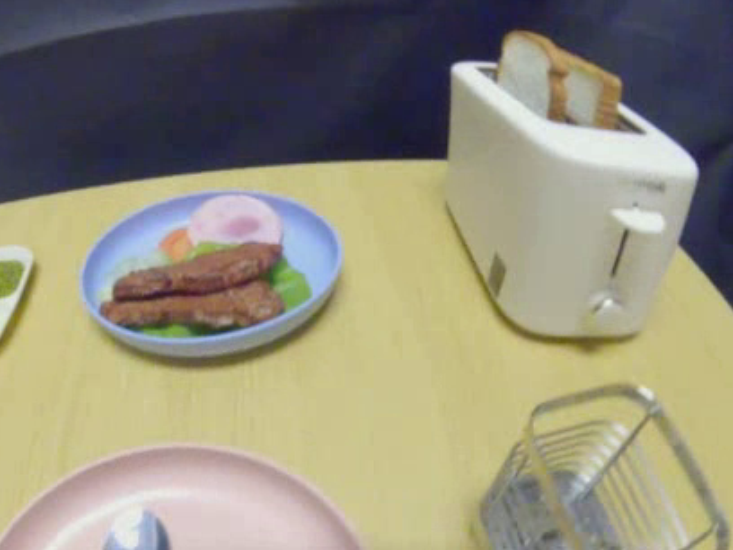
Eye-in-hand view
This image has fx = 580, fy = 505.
Q: Tell me the distance from the viewpoint to the spot at (108, 74). Use a full sentence.
A: Looking through the camera, the spot at (108, 74) is about 23.8 inches away.
Q: How far off is the spot at (403, 502) from whoever took this picture? Use a full sentence.
A: The distance between the lens and the spot at (403, 502) is 11.3 inches.
Q: The spot at (306, 114) from the spot at (36, 464), distance? Use a full sentence.
A: A string stretched from the spot at (306, 114) to the spot at (36, 464) would measure 21.9 inches.
Q: Please compute the straight-line distance between the spot at (527, 371) and the spot at (108, 74). Use a full sentence.
A: From the spot at (527, 371) to the spot at (108, 74) it is 22.4 inches.
Q: Find the distance between the spot at (527, 371) and the camera. Use a full sentence.
A: The distance from the camera to the spot at (527, 371) is 15.1 inches.
Q: i need the depth for the spot at (392, 146)
Use a full sentence.
A: The depth of the spot at (392, 146) is 29.1 inches.
Q: camera distance: the spot at (193, 428) less than the spot at (306, 114)?
A: yep
Q: Please compute the straight-line distance between the spot at (193, 428) and the spot at (392, 146). Use a full sentence.
A: Taking depth into account, the spot at (193, 428) and the spot at (392, 146) are 20.9 inches apart.
